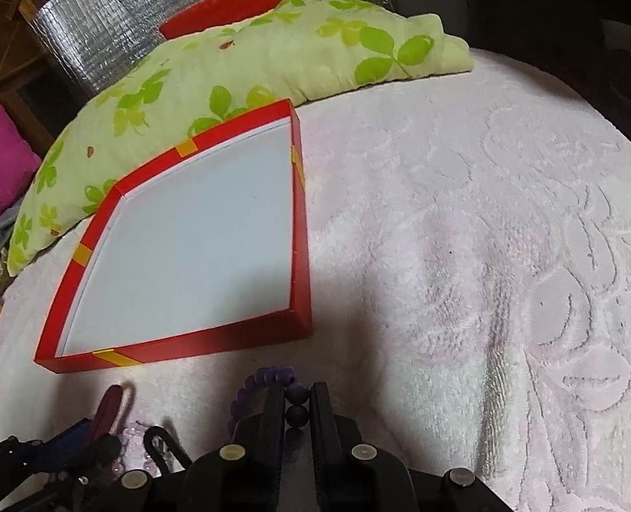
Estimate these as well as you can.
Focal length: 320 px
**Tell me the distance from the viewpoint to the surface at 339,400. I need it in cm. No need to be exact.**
I'd estimate 14 cm.

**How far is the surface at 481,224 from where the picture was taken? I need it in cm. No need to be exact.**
It's 19 cm away.

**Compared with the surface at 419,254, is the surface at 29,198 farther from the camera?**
Yes.

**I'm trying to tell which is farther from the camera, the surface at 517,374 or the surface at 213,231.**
Probably the surface at 213,231.

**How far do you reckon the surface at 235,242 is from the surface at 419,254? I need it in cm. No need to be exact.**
About 13 cm apart.

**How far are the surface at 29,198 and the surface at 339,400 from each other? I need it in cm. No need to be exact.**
Just about 69 cm.

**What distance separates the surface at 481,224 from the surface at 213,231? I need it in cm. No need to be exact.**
The distance is about 20 cm.

